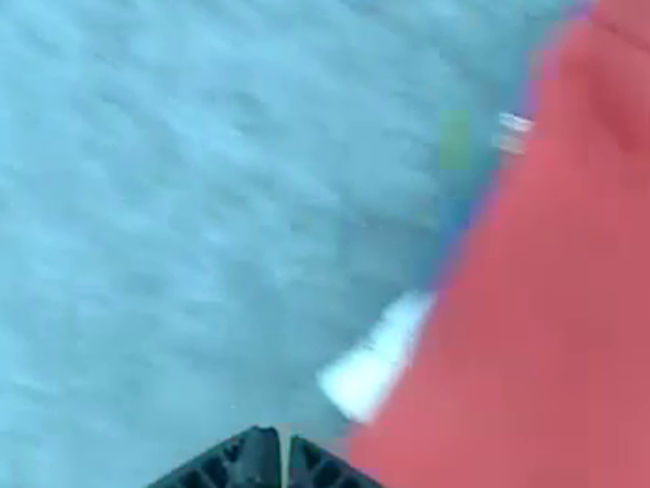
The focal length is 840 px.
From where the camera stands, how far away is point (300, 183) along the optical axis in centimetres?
26.7

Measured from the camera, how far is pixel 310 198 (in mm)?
267

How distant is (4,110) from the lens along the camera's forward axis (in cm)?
25.7

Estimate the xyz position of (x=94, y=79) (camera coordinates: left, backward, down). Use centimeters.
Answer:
(7.0, -26.1, -4.9)

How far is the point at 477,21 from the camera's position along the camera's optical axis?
277mm

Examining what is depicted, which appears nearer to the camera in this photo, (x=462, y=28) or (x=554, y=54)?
(x=554, y=54)

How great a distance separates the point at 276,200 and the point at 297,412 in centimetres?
6.7

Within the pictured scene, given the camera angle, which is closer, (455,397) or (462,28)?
(455,397)

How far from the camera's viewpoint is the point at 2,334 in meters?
0.254

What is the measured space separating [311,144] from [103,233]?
2.76 inches

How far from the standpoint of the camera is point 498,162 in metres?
0.274

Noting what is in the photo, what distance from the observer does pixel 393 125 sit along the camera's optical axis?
27.1 centimetres

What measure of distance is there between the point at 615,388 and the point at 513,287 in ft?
0.129

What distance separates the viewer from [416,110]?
27.2 centimetres

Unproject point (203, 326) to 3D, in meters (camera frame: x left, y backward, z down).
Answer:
(0.038, -0.261, 0.026)

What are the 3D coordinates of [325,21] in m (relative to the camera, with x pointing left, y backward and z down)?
(0.000, -0.271, -0.069)

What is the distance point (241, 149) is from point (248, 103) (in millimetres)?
15

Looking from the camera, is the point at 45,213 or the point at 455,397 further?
the point at 45,213

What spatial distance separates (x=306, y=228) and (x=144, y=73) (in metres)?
0.068

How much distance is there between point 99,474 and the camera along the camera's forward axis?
10.01 inches
